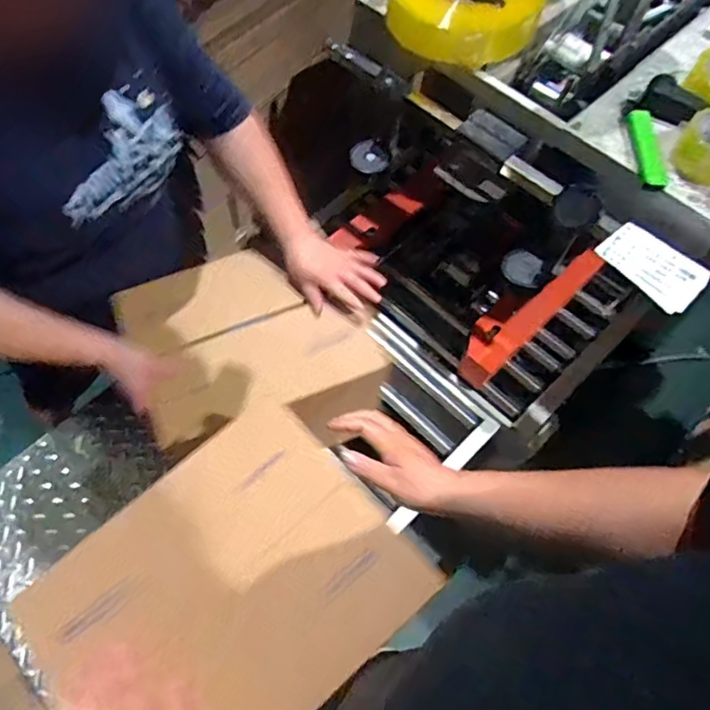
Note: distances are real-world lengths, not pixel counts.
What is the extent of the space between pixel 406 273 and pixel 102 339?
0.703 meters

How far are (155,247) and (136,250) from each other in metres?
0.057

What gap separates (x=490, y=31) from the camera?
34.94 inches

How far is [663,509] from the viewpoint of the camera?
45.0cm

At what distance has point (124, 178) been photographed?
638 mm

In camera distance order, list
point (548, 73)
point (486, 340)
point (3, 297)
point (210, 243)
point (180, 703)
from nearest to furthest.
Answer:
point (180, 703) < point (3, 297) < point (548, 73) < point (486, 340) < point (210, 243)

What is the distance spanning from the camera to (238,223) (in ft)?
4.275

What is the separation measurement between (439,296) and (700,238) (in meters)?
0.536

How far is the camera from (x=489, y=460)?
1.146m

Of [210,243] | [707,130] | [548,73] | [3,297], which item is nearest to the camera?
[3,297]

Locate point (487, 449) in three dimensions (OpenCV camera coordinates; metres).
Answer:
(0.273, 0.200, 1.146)

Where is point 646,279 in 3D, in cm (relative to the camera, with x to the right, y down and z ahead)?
(38.1, -9.8, 75.0)

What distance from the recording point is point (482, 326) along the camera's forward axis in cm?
106.3

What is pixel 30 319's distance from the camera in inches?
26.12

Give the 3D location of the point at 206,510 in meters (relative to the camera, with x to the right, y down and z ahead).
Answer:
(-0.158, 0.164, 0.549)

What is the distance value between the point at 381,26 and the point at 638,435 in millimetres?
1393

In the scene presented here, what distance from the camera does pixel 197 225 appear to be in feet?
3.679

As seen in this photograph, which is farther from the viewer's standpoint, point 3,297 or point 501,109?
point 501,109

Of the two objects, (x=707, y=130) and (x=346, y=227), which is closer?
(x=707, y=130)

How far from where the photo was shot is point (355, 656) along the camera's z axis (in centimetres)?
47.6

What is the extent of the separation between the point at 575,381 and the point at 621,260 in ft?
1.416

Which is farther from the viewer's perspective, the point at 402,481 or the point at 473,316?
the point at 473,316

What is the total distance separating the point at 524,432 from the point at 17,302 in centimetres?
89.4
